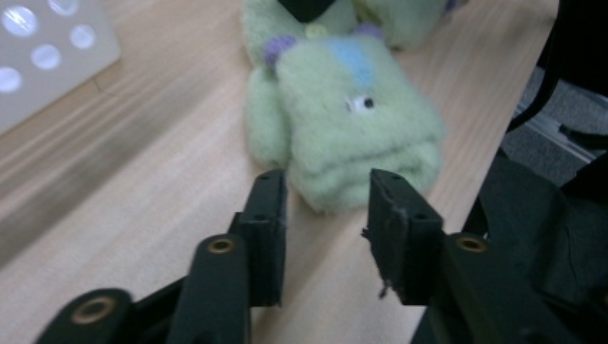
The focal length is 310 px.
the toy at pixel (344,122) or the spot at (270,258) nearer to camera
The spot at (270,258).
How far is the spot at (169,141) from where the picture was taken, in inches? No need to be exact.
5in.
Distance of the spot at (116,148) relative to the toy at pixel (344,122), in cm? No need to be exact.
9cm.
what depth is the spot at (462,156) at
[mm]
154mm.
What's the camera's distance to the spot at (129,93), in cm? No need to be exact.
14cm.
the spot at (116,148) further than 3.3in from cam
Yes.
